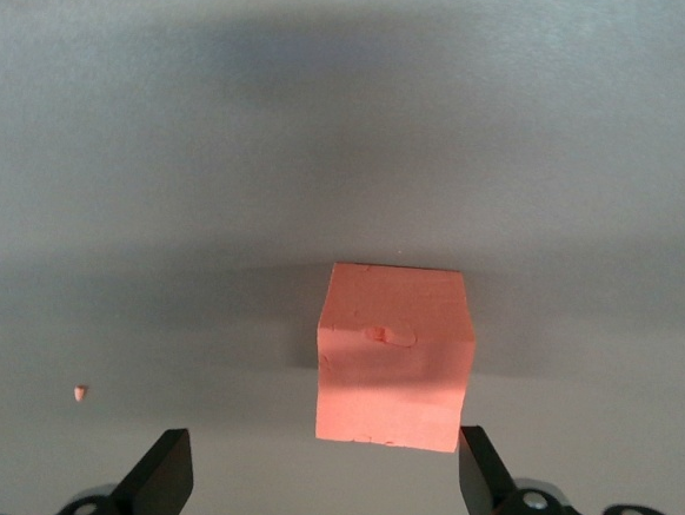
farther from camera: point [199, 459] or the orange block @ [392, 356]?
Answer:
Point [199, 459], by depth.
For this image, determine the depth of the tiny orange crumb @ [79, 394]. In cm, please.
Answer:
31.1 centimeters or so.
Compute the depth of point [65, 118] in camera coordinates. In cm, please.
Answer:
22.8 centimeters or so.
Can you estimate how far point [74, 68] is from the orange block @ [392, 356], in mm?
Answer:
Around 196 millimeters, point to point.
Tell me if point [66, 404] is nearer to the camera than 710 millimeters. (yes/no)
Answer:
Yes.
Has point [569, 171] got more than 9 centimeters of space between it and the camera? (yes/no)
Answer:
Yes.
